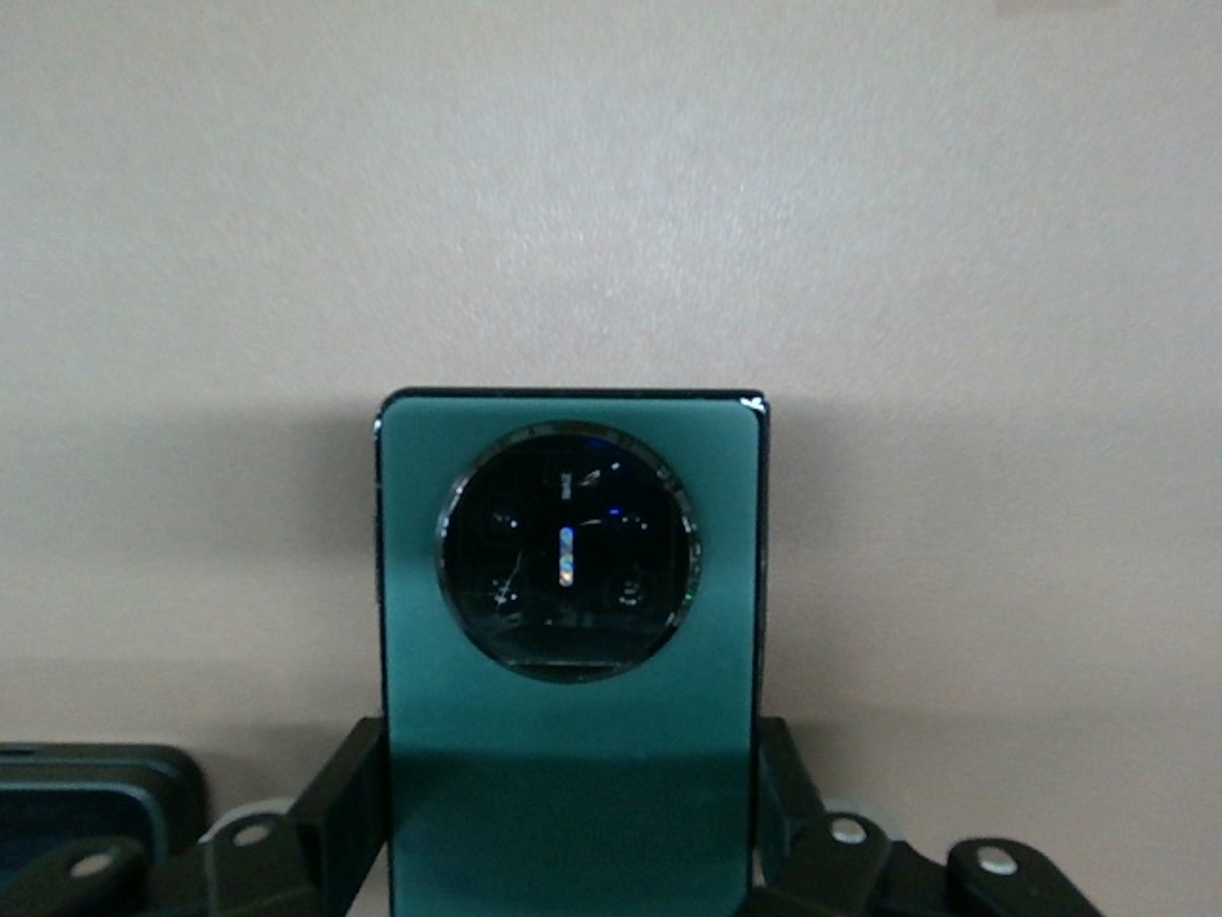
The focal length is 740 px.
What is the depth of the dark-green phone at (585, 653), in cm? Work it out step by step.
True size ≈ 6.9 cm
Endpoints: (384, 653), (760, 653)
Size in pixels = 760 - 384 = 376 px
Depth = focal length · true size / size in pixels = 740 · 6.9 / 376 = 13.6 cm
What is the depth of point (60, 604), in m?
0.151
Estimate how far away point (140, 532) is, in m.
0.149
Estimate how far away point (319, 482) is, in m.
0.149
